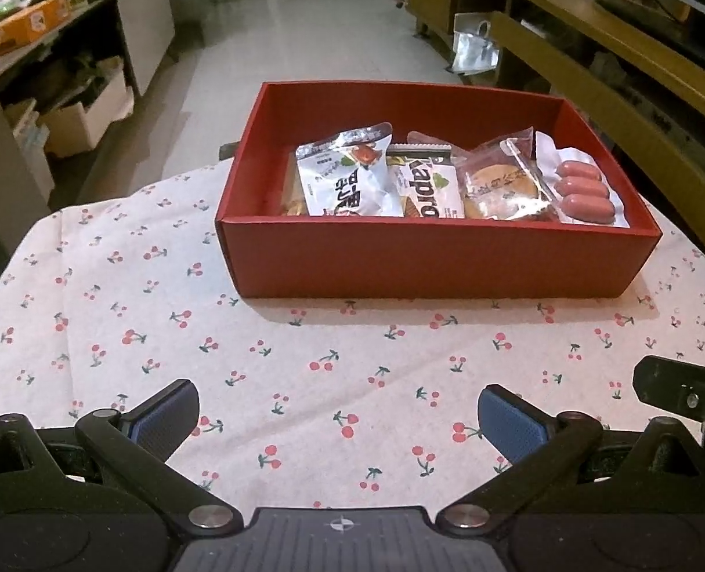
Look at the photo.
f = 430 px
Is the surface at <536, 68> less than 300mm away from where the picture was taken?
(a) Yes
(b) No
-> b
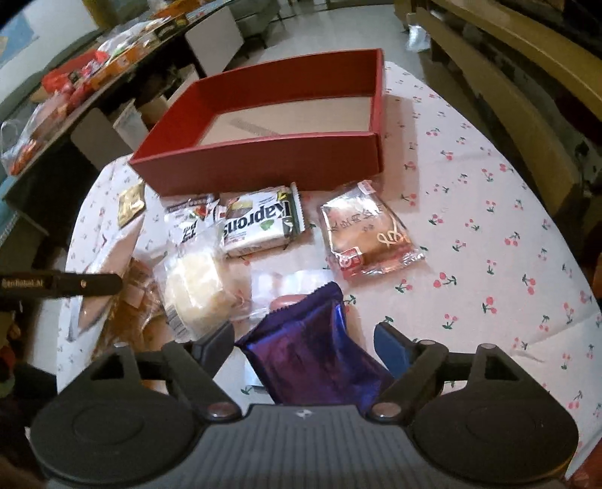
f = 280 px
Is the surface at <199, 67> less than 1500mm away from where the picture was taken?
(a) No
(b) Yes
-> b
